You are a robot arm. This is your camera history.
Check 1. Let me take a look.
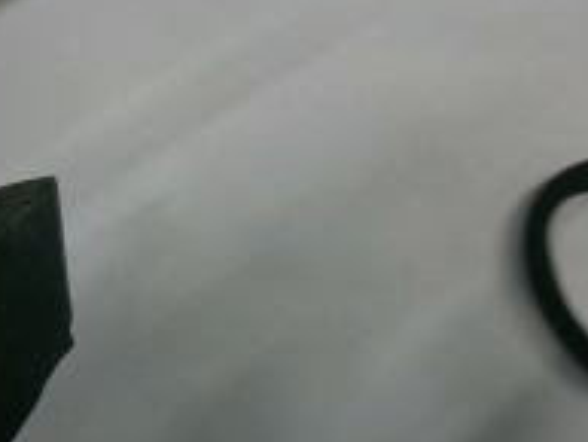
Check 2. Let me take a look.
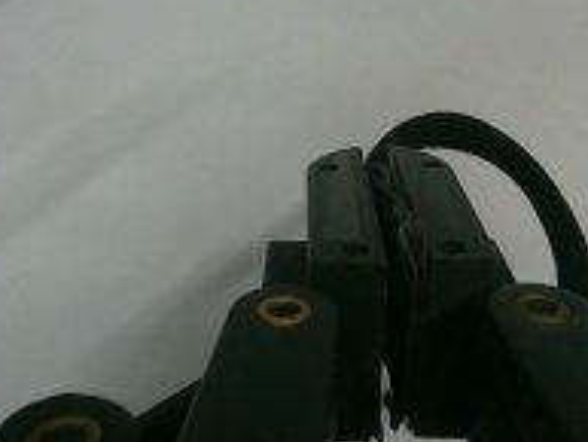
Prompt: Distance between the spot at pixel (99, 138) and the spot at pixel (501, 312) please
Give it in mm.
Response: 135 mm.

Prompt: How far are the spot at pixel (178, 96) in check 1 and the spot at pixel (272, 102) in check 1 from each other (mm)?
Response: 23 mm.

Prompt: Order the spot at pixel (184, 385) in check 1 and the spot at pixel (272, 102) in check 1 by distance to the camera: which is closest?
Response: The spot at pixel (184, 385) in check 1.

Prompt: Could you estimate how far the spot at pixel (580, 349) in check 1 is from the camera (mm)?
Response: 125 mm.

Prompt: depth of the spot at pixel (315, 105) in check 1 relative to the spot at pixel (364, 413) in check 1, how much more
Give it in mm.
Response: 30 mm.

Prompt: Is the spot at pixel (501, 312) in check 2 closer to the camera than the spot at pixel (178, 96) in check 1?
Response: Yep.

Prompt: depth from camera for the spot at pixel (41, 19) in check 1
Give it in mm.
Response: 168 mm.

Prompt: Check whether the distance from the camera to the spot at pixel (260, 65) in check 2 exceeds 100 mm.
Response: Yep.

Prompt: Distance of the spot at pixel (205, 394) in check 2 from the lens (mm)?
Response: 63 mm.

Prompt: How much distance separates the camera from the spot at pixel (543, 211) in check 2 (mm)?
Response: 167 mm.

